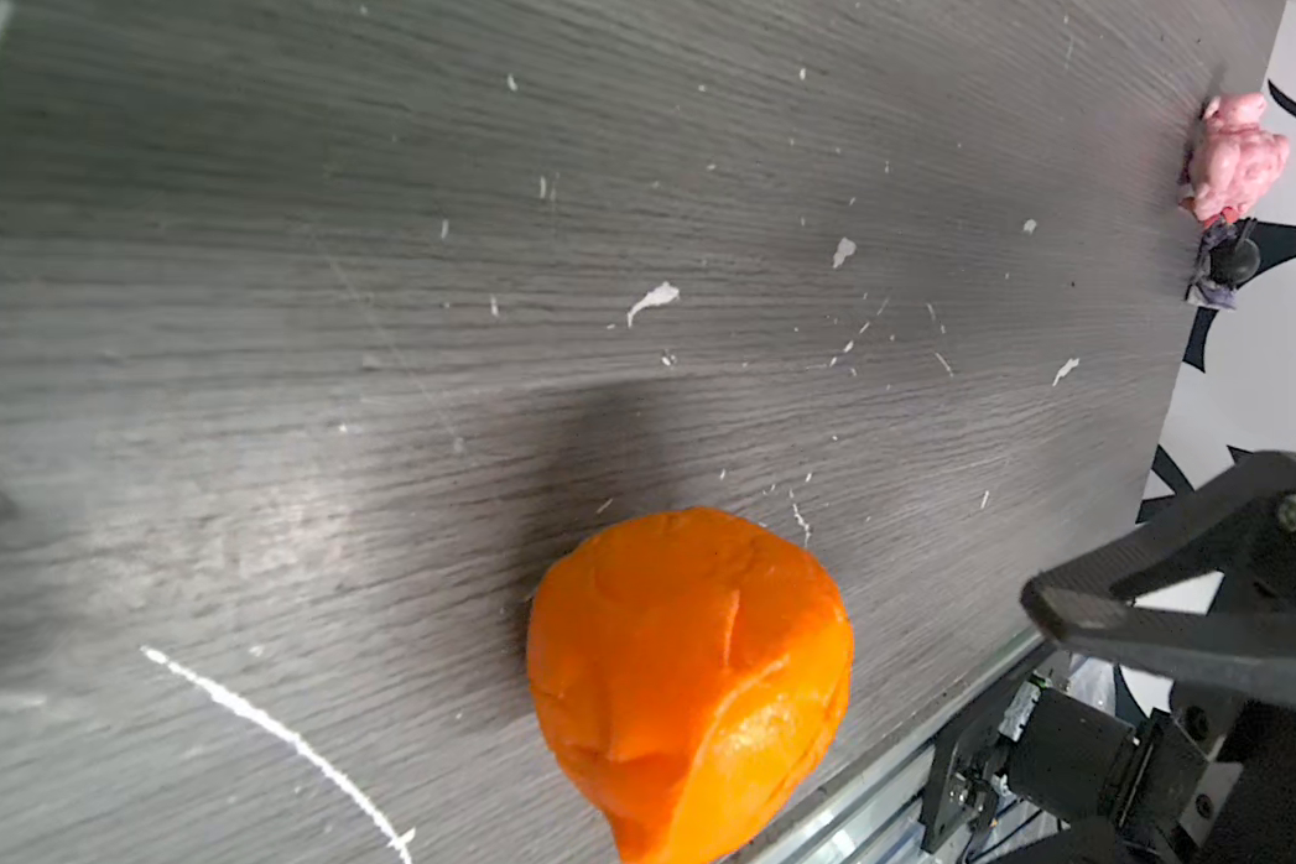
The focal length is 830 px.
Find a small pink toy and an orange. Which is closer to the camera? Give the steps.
Small pink toy: pixel (1237, 160), depth ≈ 46.3 cm
Orange: pixel (692, 634), depth ≈ 14.1 cm
Compare the depths: 14.1 < 46.3
Answer: orange
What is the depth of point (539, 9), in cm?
13.9
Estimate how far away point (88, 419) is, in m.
0.107
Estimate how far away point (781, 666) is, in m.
0.143
